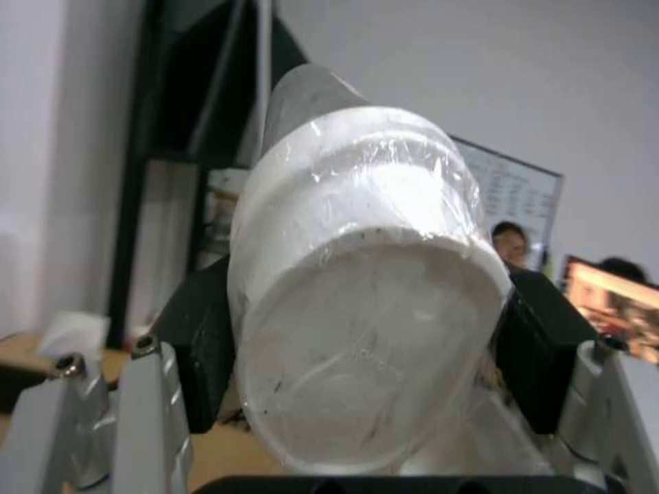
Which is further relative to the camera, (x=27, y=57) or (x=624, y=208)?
(x=624, y=208)

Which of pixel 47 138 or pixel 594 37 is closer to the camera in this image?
pixel 47 138

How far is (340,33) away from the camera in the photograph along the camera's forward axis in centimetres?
243.1

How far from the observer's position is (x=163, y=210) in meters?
1.049

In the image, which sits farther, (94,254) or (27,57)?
(94,254)

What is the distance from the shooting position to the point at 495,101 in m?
2.461

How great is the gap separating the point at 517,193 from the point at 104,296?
2576mm

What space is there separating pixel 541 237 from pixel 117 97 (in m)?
2.730

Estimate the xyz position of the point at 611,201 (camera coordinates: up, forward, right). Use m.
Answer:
(0.272, 2.534, 2.160)

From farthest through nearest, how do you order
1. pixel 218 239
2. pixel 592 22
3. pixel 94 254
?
pixel 592 22
pixel 218 239
pixel 94 254

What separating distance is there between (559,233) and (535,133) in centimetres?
61.4

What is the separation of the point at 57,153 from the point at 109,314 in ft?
1.027

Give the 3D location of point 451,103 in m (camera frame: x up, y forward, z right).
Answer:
(0.810, 2.471, 0.901)

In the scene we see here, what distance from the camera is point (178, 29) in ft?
2.468

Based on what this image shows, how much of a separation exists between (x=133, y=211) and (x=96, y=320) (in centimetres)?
22.7

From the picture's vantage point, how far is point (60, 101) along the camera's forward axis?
2.154 ft

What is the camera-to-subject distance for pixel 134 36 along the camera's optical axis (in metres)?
0.842

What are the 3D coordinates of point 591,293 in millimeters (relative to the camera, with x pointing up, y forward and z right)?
(-114, 1111, 877)

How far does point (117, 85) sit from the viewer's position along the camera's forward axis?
31.80 inches

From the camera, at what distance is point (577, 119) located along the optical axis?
2467 mm

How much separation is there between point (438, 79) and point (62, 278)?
2423 millimetres

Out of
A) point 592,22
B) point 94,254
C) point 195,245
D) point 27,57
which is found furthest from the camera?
point 592,22

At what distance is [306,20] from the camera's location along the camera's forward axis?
241.9cm
